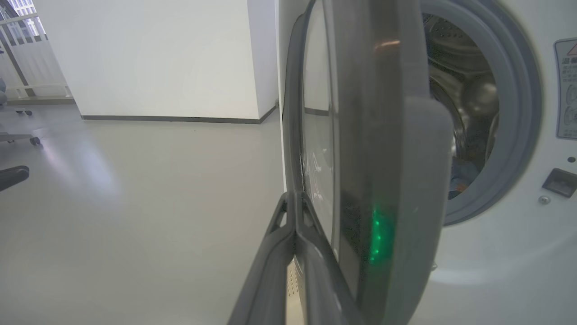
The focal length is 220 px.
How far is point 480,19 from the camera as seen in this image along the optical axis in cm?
20.2

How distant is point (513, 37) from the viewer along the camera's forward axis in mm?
189

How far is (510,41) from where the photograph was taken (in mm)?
193

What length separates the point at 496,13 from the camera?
0.193 metres

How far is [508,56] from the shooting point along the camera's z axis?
0.657 ft

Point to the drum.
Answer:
[469,99]
